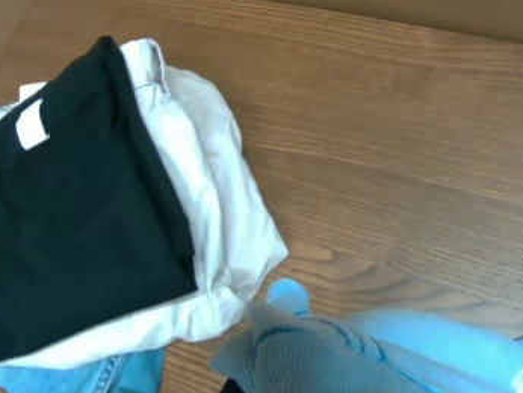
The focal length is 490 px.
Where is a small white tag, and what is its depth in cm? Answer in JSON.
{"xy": [30, 129], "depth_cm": 38.3}
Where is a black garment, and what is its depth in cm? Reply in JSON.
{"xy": [74, 257], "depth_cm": 36.6}
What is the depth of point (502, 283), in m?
0.408
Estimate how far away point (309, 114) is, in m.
0.496
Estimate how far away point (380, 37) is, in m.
0.508
